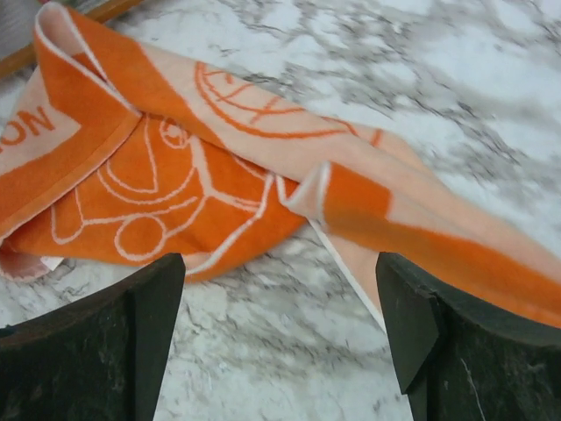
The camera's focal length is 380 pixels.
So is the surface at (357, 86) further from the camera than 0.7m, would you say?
No
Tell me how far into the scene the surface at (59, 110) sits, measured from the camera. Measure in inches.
15.2in
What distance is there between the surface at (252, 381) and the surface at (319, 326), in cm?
7.4cm
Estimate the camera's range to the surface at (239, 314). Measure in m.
0.334m
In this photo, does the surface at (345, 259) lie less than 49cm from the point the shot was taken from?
Yes
